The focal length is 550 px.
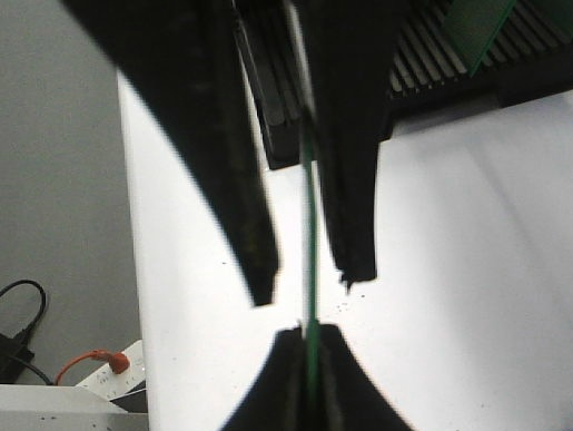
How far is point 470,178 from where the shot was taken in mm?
375

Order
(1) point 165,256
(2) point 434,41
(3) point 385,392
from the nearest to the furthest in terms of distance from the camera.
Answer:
(3) point 385,392
(1) point 165,256
(2) point 434,41

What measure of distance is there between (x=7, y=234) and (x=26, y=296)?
18.3cm

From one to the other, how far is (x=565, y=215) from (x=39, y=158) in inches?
52.23

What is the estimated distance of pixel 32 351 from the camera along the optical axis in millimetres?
1130

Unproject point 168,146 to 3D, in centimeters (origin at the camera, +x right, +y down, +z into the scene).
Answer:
(-9.1, -5.4, 42.9)

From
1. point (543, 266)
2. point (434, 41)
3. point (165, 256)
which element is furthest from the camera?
point (434, 41)

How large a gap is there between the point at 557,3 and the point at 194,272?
1.050ft

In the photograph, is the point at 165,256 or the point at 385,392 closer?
the point at 385,392

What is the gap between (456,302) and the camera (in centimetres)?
33.0

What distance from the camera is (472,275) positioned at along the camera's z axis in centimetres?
33.7

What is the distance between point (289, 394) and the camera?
0.280ft

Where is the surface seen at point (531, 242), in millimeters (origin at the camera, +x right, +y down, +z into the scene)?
(154, 17, 343)

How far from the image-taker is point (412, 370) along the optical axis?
0.313m

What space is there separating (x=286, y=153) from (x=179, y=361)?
16.1 cm

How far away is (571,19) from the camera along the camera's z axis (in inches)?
15.04

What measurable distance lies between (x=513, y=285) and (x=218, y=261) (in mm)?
187

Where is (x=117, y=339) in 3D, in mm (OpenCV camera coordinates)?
(-342, 250, 1122)

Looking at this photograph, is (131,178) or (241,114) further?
(131,178)

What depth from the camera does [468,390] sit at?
11.91 inches

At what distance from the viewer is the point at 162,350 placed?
13.38 inches

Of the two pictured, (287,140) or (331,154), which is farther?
(287,140)

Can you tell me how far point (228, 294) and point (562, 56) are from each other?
0.283 m
